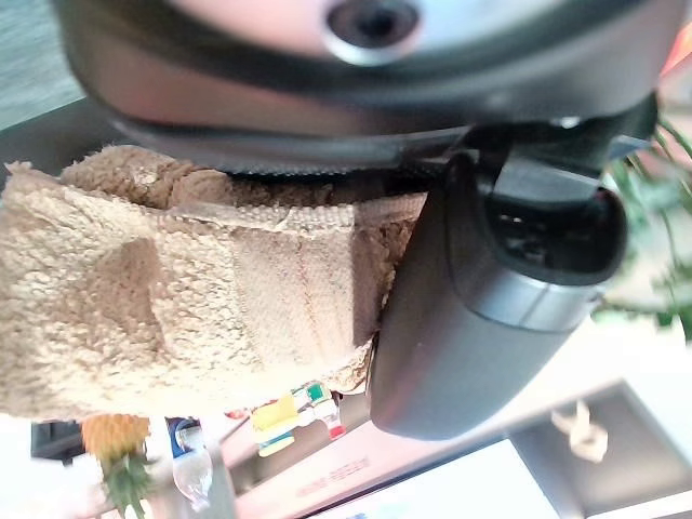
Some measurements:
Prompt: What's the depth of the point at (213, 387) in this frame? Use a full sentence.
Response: Seen from the camera, the point at (213, 387) lies at a depth of 7.4 centimeters.

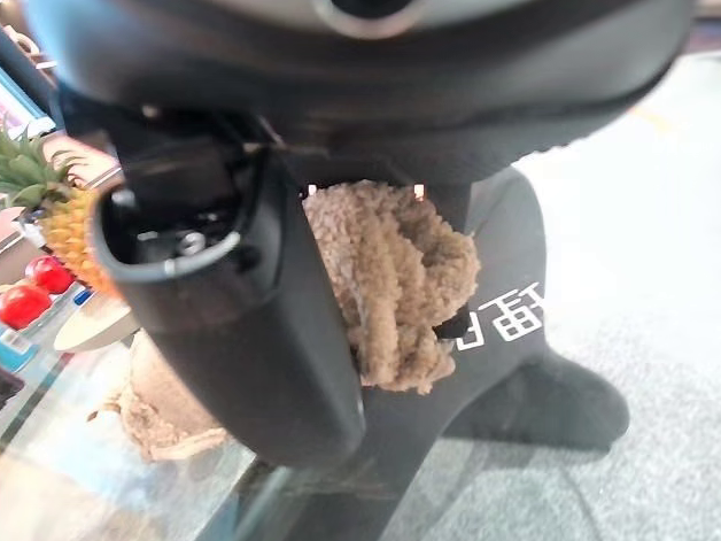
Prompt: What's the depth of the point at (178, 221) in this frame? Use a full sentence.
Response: Seen from the camera, the point at (178, 221) lies at a depth of 6.4 centimeters.

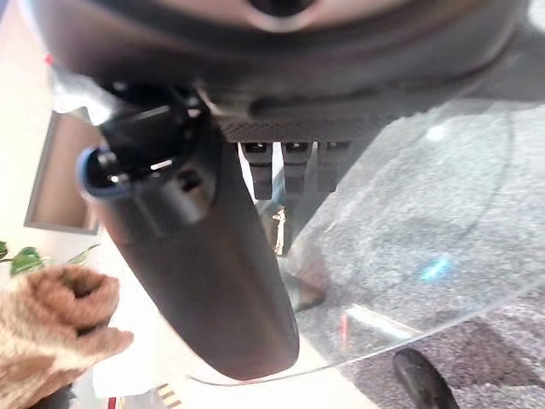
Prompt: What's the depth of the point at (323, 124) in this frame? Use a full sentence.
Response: Seen from the camera, the point at (323, 124) lies at a depth of 6.5 centimeters.

